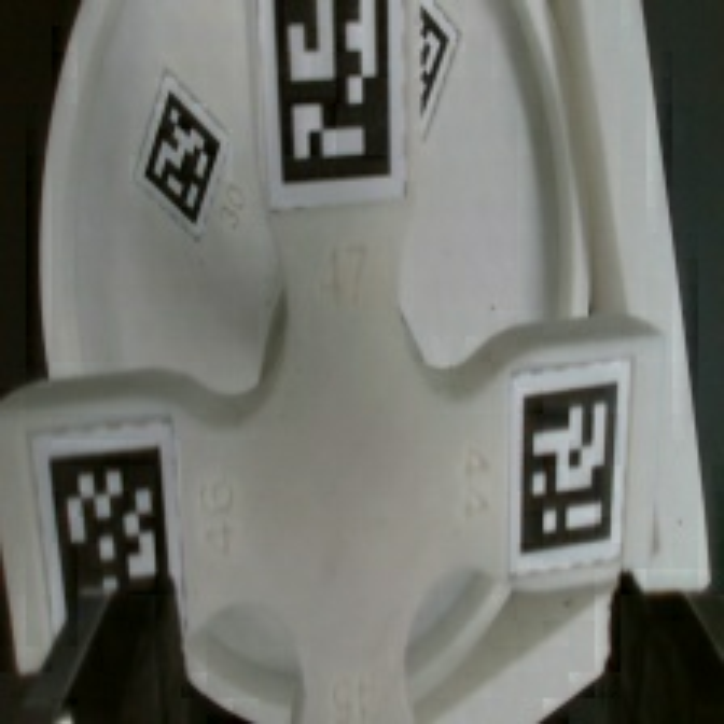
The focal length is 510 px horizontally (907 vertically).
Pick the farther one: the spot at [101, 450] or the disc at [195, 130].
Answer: The disc at [195, 130] sits farther back.
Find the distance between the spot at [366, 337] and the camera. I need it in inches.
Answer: The spot at [366, 337] sits about 3.8 inches away.
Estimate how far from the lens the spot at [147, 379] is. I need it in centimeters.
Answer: Roughly 9.6 centimeters.
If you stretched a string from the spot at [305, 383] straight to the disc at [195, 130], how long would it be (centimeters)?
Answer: Around 11.8 centimeters.
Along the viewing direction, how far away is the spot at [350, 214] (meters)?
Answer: 0.092 meters, roughly.
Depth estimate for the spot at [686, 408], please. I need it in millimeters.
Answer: The camera is 200 millimeters from the spot at [686, 408].
